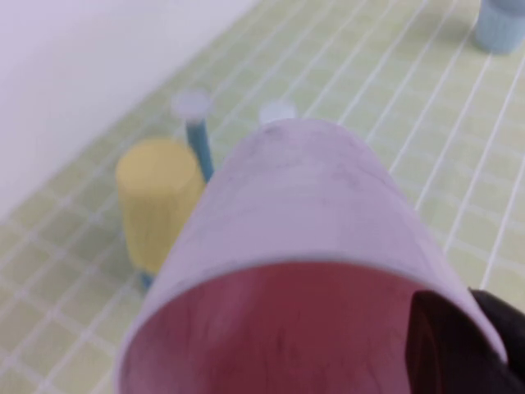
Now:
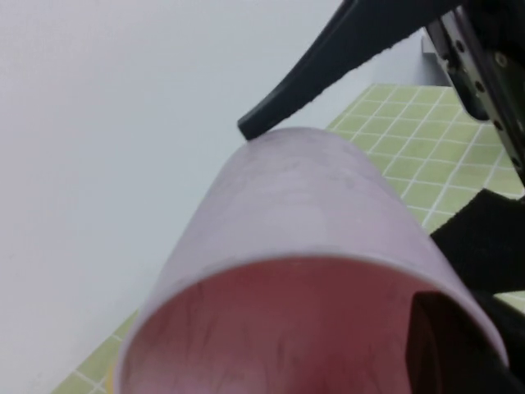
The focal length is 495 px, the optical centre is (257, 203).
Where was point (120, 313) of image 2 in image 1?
[94, 141]
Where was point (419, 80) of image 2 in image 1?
out of view
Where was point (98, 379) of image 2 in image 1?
[78, 196]
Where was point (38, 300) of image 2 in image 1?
[24, 115]
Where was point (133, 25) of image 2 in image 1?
out of view
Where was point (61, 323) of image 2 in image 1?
[43, 142]
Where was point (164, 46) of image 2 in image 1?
out of view
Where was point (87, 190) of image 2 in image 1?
[75, 13]
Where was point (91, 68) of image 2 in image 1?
out of view
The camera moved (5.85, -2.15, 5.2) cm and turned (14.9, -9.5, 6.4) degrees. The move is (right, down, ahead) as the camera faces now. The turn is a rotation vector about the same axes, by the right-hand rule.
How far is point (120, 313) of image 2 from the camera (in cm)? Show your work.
Same point in image 1: (94, 141)
Lens distortion: small
Corrected for the turn = (94, 141) rotated by (-14.9, 9.5, -6.4) degrees = (182, 284)
Shift in x = 182 - 120 = 62 px
Pixels from centre = 182 - 257 = -75 px
Depth = (focal length * move right - pixels from centre * move ahead) / shift = (495 * 5.85 - (-75) * 5.2) / 62 = (2895.75 - (-390)) / 62 = 3285.75 / 62 = 53.0 cm
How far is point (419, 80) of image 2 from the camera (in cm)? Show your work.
Same point in image 1: out of view, so can't triangulate
Estimated depth ~ 110.2 cm
